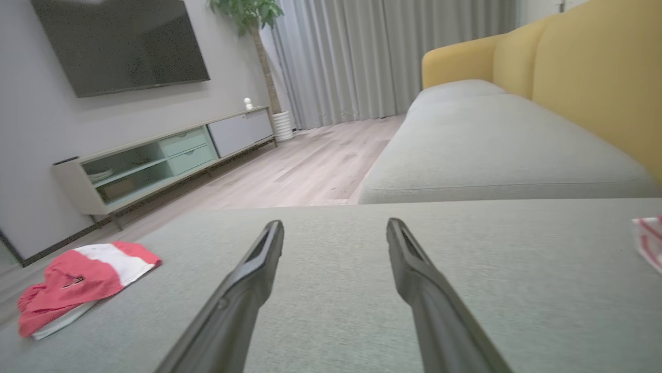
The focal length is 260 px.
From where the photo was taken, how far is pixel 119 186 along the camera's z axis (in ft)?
5.892

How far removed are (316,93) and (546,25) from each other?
9.958 feet

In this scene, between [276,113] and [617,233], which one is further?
[276,113]

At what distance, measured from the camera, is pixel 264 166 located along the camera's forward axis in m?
2.452

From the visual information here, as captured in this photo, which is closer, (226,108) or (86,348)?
(86,348)

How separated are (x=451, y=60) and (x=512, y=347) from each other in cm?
270.4

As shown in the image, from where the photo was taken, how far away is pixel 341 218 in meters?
0.402

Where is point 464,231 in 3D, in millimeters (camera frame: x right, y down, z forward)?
(156, 29, 298)

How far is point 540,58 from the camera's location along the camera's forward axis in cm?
108.8

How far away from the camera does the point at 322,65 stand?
352.7cm

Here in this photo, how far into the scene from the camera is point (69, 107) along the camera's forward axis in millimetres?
1612

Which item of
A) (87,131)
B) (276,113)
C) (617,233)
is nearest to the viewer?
(617,233)

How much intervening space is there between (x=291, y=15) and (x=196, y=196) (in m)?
2.877

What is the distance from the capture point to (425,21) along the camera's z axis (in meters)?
2.884

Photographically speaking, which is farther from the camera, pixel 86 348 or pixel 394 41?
pixel 394 41

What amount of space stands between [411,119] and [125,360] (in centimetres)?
118.4

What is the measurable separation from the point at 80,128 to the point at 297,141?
2.084m

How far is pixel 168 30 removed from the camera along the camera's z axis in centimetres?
211.8

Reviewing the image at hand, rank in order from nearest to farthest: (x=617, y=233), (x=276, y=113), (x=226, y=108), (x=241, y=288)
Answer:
(x=241, y=288)
(x=617, y=233)
(x=226, y=108)
(x=276, y=113)

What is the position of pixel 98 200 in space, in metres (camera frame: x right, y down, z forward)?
(-1.491, -0.042, 1.585)

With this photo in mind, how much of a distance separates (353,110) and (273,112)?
1136mm

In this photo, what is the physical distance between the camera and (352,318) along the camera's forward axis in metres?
0.220

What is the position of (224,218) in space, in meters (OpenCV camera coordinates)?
(-0.221, 0.023, 0.523)
